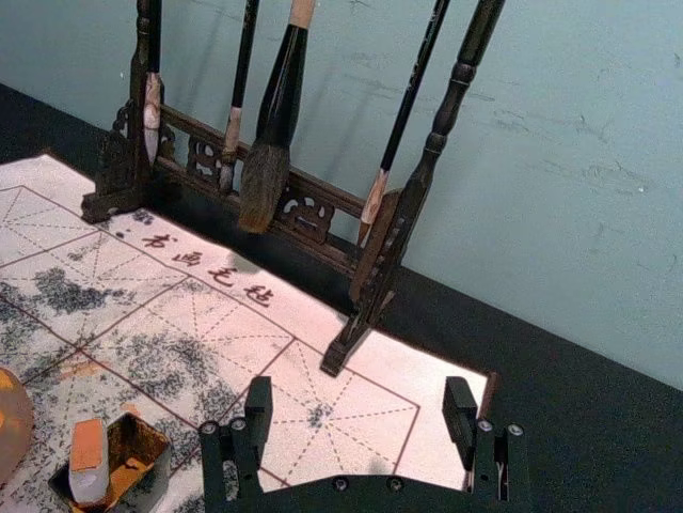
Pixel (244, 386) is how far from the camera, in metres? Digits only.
0.265
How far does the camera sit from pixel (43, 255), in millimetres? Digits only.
317
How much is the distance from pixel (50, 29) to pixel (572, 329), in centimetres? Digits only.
67.9
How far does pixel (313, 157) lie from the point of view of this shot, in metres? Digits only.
0.435
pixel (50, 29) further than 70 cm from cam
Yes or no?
No.
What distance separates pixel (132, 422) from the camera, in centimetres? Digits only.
18.7
